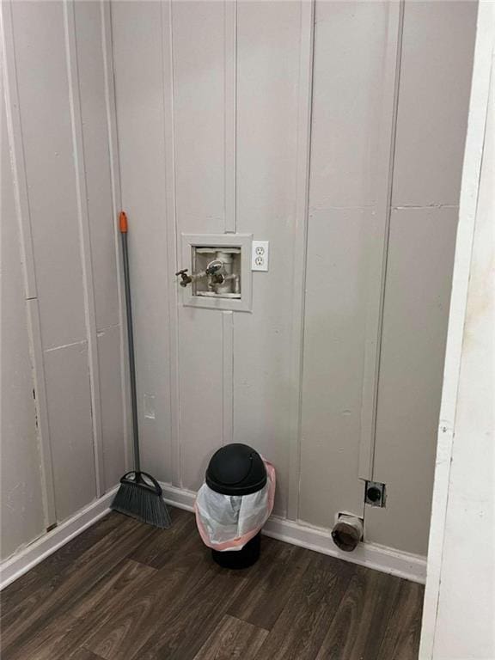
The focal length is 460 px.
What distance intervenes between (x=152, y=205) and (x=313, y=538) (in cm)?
154

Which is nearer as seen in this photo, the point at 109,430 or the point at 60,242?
the point at 60,242

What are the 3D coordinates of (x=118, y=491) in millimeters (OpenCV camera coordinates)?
(-610, 760, 2162)

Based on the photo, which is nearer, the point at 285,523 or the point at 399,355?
the point at 399,355

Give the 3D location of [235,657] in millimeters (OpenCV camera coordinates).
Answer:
(-38, 997, 1394)

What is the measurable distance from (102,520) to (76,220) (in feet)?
4.33

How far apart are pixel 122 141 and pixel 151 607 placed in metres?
1.82

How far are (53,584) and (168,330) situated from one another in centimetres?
106

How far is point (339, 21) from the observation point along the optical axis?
1500mm

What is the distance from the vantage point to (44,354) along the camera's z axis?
176cm

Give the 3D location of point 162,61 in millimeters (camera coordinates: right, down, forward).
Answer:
(-334, -1061, 1811)

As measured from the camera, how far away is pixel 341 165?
5.20ft

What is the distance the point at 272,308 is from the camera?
1.79 m

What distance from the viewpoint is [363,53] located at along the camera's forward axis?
4.87 feet

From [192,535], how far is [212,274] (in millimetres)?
1120

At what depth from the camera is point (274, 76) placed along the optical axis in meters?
1.63

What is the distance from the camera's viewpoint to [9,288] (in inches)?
63.2

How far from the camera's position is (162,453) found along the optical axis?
2.18 metres

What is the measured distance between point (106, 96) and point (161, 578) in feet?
6.34

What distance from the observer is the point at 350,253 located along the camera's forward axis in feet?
5.31
